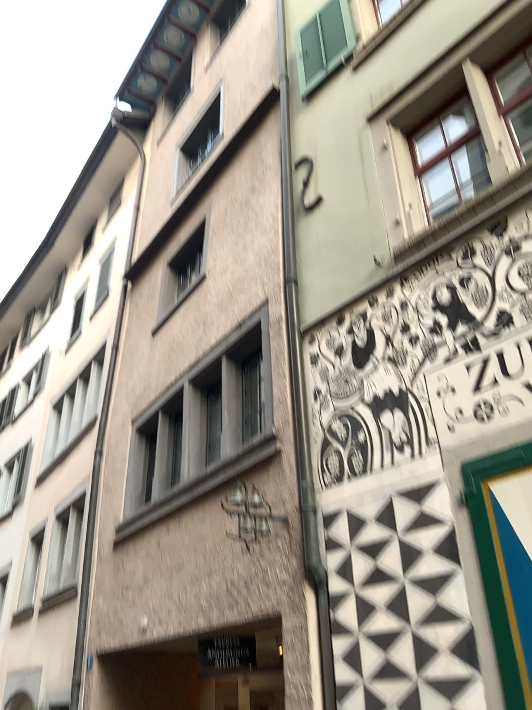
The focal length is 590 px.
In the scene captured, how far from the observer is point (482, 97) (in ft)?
14.9

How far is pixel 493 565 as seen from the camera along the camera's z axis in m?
3.20

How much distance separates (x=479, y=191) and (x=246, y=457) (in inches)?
101

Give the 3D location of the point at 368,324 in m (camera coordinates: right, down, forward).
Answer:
(0.76, -0.22, 4.48)

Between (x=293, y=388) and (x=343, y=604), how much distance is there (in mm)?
1701

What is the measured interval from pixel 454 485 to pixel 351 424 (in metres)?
0.95

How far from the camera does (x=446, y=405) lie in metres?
3.76

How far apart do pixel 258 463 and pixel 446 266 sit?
200 centimetres

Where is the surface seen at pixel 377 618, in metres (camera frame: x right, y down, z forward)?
(0.68, 1.63, 3.66)

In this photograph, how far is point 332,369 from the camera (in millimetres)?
4633

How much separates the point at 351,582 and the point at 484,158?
3166 millimetres

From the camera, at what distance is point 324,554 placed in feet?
13.5

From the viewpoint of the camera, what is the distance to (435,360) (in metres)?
3.92

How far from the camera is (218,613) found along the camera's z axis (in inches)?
192

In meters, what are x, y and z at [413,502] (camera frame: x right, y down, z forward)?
(0.92, 0.93, 3.73)

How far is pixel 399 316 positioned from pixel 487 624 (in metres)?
2.05

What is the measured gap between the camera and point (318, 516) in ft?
14.0

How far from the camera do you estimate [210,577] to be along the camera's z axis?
500 cm
